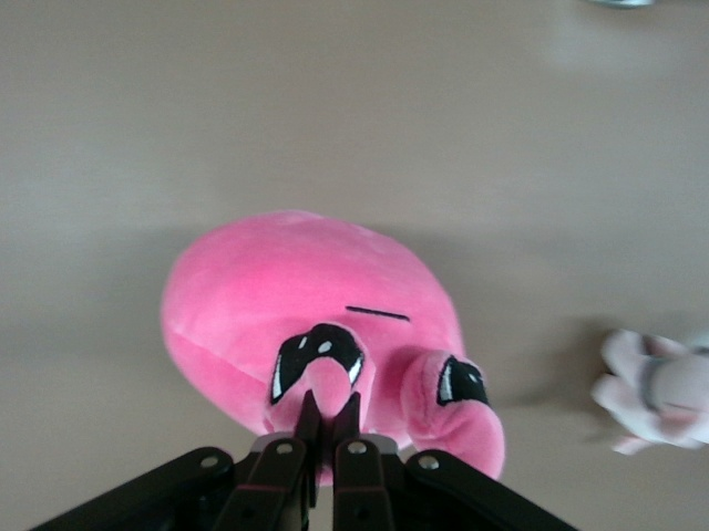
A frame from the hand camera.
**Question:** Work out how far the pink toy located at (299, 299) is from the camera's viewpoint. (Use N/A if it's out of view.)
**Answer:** 0.207 m

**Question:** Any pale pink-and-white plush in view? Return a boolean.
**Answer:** True

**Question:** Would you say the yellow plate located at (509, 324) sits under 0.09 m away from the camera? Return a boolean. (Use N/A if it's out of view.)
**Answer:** N/A

